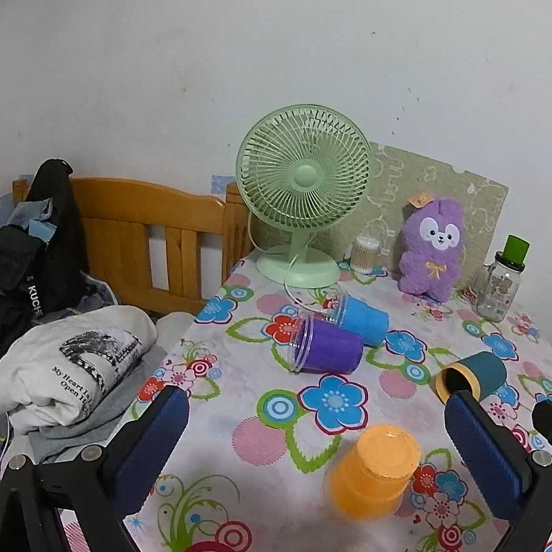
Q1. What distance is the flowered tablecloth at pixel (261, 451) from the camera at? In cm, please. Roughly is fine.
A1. 27 cm.

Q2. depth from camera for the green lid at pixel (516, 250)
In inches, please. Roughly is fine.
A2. 21 in.

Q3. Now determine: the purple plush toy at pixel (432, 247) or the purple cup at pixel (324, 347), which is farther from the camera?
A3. The purple plush toy.

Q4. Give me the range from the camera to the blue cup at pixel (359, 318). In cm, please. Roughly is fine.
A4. 42 cm.

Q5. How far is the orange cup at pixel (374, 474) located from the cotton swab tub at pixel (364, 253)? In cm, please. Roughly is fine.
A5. 52 cm.

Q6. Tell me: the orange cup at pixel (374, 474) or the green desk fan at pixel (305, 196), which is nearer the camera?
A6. The orange cup.

